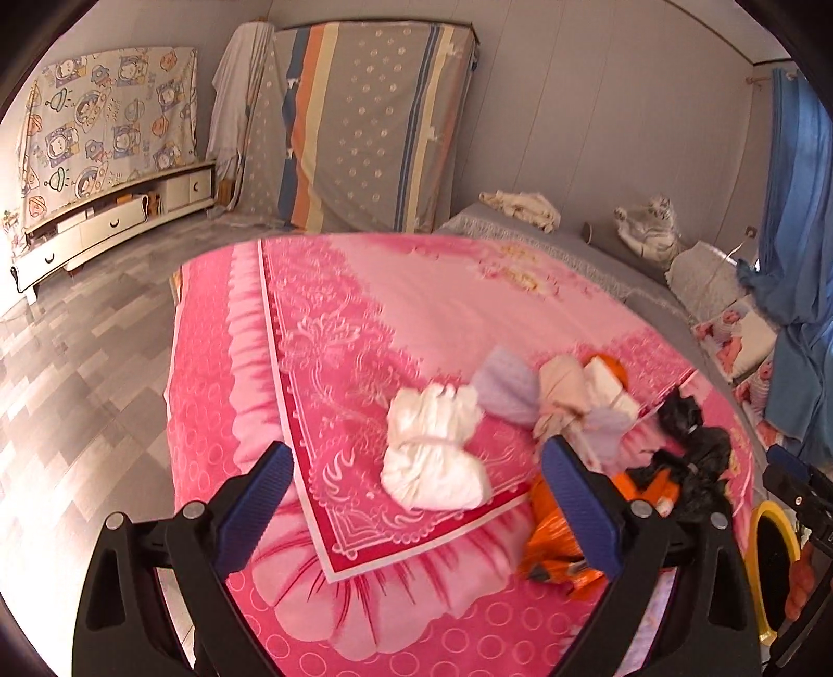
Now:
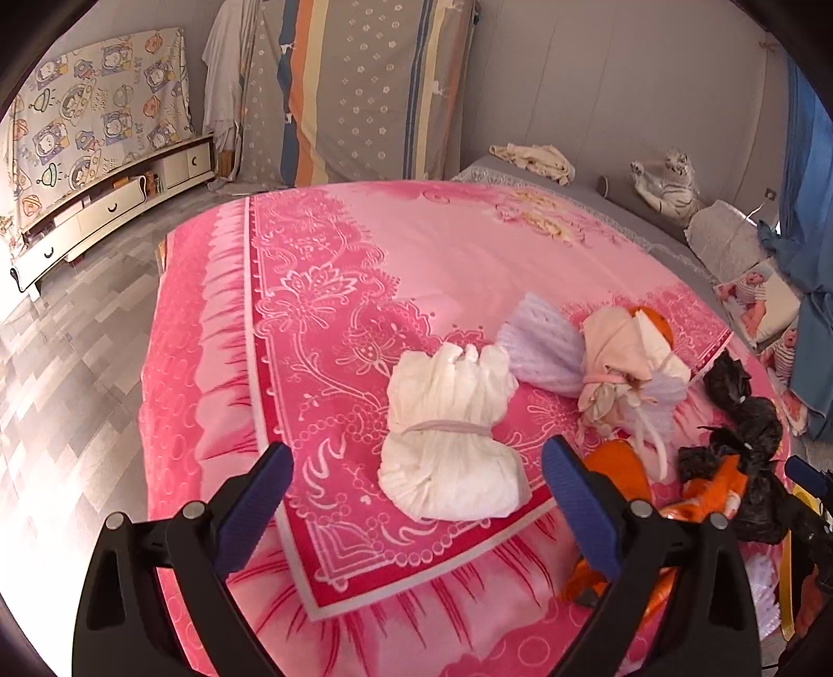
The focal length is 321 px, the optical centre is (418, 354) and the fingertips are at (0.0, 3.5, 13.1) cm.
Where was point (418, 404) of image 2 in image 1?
[411, 426]
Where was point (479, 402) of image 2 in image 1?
[454, 426]
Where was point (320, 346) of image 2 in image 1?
[333, 382]
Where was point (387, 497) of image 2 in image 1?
[386, 492]
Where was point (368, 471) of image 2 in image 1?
[372, 474]
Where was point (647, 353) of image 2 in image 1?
[599, 392]
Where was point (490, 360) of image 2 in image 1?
[463, 396]
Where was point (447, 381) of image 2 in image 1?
[432, 410]
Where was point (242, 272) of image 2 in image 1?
[263, 314]
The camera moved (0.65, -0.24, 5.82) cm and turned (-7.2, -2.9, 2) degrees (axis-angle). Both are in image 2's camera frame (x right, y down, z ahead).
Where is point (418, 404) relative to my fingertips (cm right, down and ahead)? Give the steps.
Same point in image 1: (411, 426)
Lens distortion: small
Without the rotation = (411, 426) rotated by (7.2, 2.9, -2) degrees = (429, 385)
Parallax in y = 385 − 404 = -19 px
Pixels from centre = 385 − 354 = 31 px
Depth = (focal length × move down − pixels from centre × move ahead) ÷ parallax = (321 × (-0.24) − 31 × 5.82) ÷ (-19) = (-77.04 − 180.42) ÷ (-19) = -257.46 ÷ (-19) = 13.6 cm
Right of the camera = (x − centre x) × depth ÷ focal length = (418 − 418) × 13.6 ÷ 321 = 0.0 cm
Down from the camera = (y − centre y) × depth ÷ focal length = (404 − 354) × 13.6 ÷ 321 = 2.1 cm
From the fingertips = (right, down, depth) − fingertips = (0.0, 2.1, 13.6) − (0.0, 3.5, 13.1) = (0.0, -1.4, 0.5) cm
Between the fingers? maybe
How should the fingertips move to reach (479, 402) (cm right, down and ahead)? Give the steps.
Same point in image 1: (454, 426)
Lens distortion: too large to triangulate
Depth ≈ 13.6 cm
Right of the camera = (x − centre x) × depth ÷ focal length = (479 − 418) × 13.6 ÷ 321 = 2.6 cm
Down from the camera = (y − centre y) × depth ÷ focal length = (402 − 354) × 13.6 ÷ 321 = 2.0 cm
From the fingertips = (right, down, depth) − fingertips = (2.6, 2.0, 13.6) − (0.0, 3.5, 13.1) = (2.6, -1.5, 0.5) cm
Between the fingers? maybe
